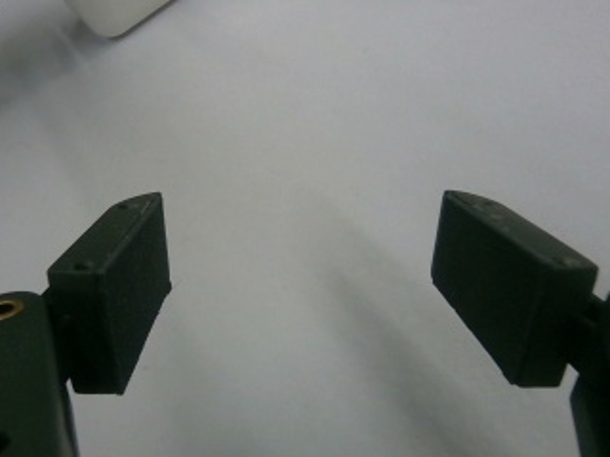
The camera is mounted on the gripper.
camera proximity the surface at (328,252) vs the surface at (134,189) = The surface at (328,252)
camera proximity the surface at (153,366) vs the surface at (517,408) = The surface at (517,408)
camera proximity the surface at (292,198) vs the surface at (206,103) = The surface at (292,198)
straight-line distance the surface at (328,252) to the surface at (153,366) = 0.086 m
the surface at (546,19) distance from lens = 0.217 m
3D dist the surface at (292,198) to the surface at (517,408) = 0.117 m
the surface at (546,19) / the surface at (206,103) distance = 0.184 m
